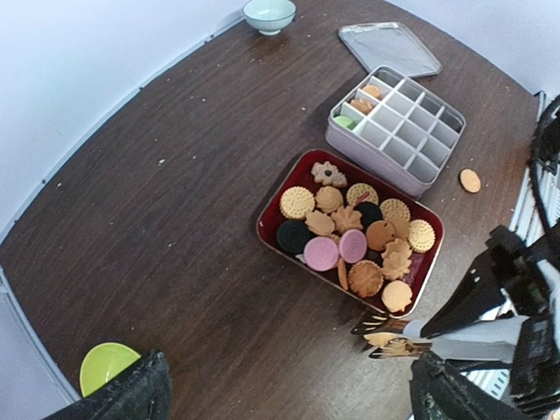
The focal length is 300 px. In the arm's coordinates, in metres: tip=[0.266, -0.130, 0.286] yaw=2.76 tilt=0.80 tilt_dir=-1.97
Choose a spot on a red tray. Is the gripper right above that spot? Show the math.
Red tray: pixel (271, 218)
Going straight down, the gripper lands at: (288, 342)
Gap right in the picture ≈ -0.023 m
Gap up in the picture ≈ 0.164 m
Picture right, in the arm's axes = (cos(yaw), sin(yaw)) = (cos(2.76), sin(2.76)) = (-0.928, 0.372)
Picture up, in the arm's axes = (-sin(yaw), cos(yaw)) = (-0.372, -0.928)
Move = gap right × picture right + gap up × picture up = -0.023 × (-0.928, 0.372) + 0.164 × (-0.372, -0.928) = (-0.040, -0.161) m
Goal = tip + move = (0.266, -0.130) + (-0.040, -0.161) = (0.226, -0.291) m
Length of the move = √((-0.040)² + (-0.161)²) = 0.166 m
Lined up (within 0.02 m)? 0.166 ≥ 0.02, so no
